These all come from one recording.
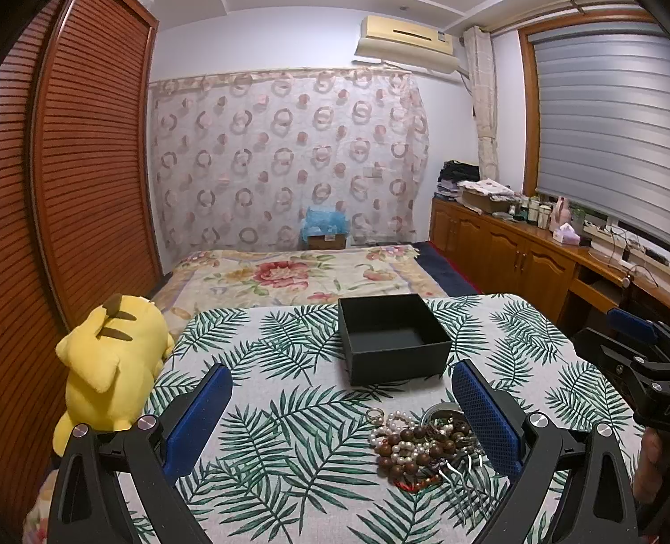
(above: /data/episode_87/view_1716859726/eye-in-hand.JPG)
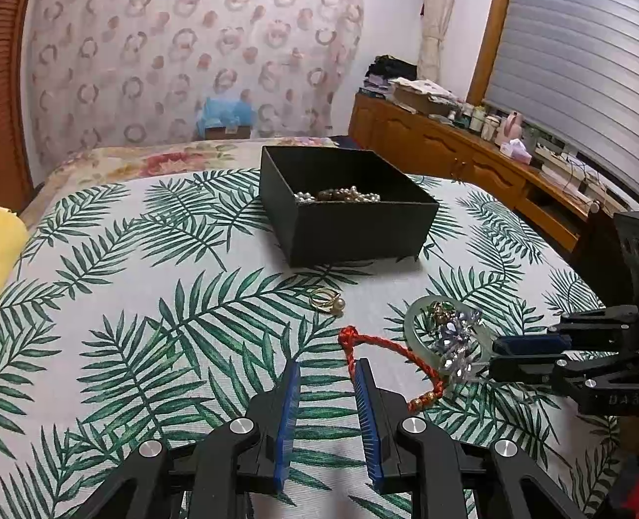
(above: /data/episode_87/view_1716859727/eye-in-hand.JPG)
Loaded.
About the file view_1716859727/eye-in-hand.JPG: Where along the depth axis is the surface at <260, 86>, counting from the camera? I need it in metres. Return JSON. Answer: {"answer_m": 1.8}
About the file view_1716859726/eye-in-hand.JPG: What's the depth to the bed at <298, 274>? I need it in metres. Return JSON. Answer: {"answer_m": 1.3}
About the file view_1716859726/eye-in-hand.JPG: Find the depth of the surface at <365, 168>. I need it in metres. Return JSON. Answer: {"answer_m": 2.1}
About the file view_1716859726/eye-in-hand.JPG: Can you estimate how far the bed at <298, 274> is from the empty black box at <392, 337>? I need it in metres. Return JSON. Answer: {"answer_m": 1.0}
